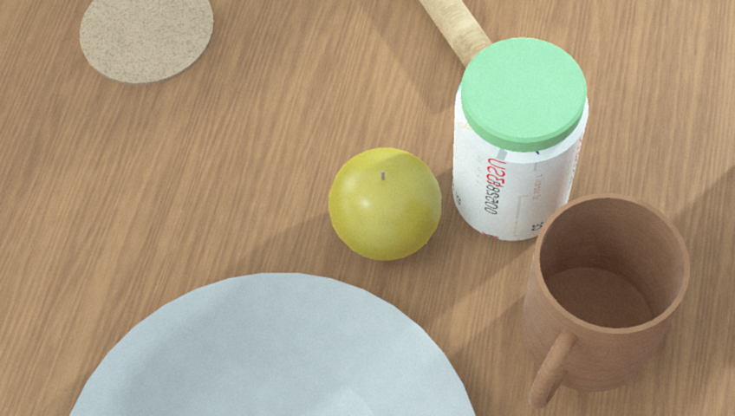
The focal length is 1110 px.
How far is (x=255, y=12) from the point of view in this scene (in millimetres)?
827

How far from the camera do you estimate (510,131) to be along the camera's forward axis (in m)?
0.619

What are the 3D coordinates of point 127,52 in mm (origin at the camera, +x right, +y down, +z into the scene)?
(-176, -114, 811)

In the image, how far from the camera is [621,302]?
703 mm

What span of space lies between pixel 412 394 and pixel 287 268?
0.123 metres

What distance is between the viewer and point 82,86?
805mm

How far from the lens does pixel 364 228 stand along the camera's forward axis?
0.680m

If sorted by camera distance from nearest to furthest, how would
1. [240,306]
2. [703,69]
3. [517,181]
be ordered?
[517,181] < [240,306] < [703,69]

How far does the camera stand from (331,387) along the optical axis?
27.04 inches

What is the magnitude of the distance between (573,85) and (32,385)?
384mm

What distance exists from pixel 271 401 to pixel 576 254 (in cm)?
21.1

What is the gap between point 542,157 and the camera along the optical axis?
0.632 m

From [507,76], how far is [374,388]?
207mm

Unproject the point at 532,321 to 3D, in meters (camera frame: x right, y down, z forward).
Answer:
(0.097, 0.067, 0.653)

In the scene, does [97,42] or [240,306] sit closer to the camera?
[240,306]

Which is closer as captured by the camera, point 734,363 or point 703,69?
point 734,363

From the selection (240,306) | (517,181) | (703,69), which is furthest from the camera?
(703,69)

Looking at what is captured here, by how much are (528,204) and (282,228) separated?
6.68 inches

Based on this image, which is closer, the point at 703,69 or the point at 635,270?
the point at 635,270

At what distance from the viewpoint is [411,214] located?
2.227 feet

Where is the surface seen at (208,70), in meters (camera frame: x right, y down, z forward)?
(-0.116, -0.100, 0.805)

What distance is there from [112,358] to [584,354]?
0.286 metres

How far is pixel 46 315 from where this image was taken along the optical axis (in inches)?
28.49
